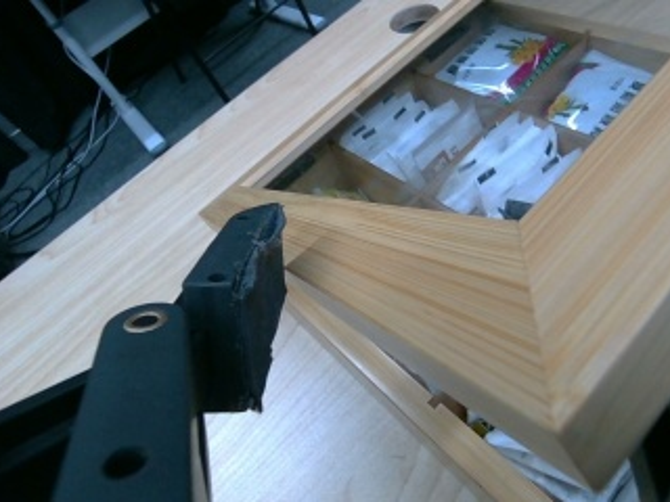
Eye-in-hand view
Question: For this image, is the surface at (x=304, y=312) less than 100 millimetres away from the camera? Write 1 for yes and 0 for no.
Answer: 0

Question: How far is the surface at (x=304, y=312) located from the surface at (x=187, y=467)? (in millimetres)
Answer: ~147 millimetres

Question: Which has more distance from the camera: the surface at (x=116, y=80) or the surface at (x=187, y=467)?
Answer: the surface at (x=116, y=80)

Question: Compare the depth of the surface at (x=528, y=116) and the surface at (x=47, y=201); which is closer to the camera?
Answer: the surface at (x=528, y=116)

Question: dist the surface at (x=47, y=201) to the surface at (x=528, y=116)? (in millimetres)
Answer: ~1884 millimetres

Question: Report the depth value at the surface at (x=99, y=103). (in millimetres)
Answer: ~1881 millimetres

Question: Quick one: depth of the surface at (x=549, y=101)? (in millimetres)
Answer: ~239 millimetres

